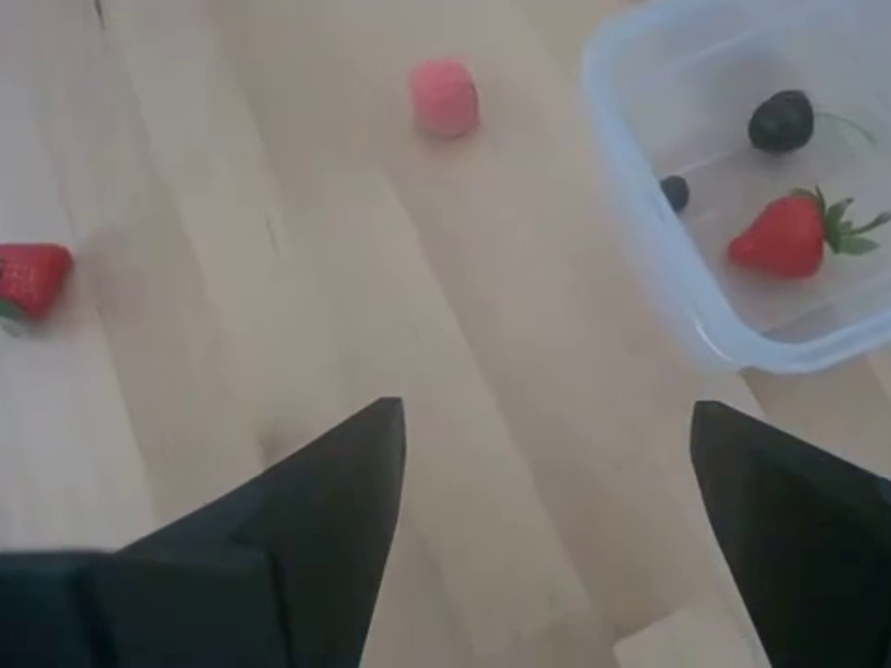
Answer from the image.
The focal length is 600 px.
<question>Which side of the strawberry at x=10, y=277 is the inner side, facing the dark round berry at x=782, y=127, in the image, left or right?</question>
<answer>right</answer>
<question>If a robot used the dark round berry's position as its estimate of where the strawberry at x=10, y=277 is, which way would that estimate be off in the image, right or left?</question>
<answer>right</answer>
